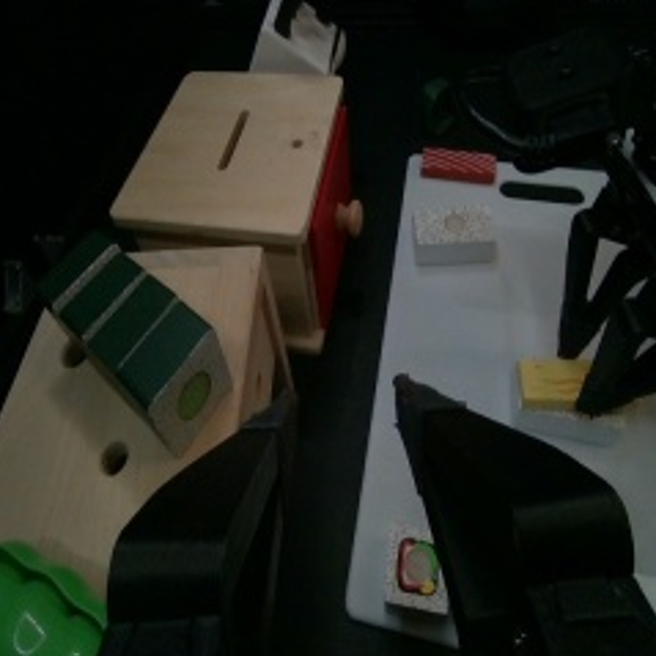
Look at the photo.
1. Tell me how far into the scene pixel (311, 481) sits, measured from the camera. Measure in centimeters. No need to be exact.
33 centimeters
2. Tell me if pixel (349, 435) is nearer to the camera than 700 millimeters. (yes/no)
yes
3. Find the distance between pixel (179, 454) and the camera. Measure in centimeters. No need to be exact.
20 centimeters
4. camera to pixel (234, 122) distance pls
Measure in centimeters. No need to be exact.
37 centimeters
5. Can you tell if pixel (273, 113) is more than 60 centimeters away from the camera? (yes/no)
no
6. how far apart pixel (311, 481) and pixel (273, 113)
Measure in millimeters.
231 millimeters
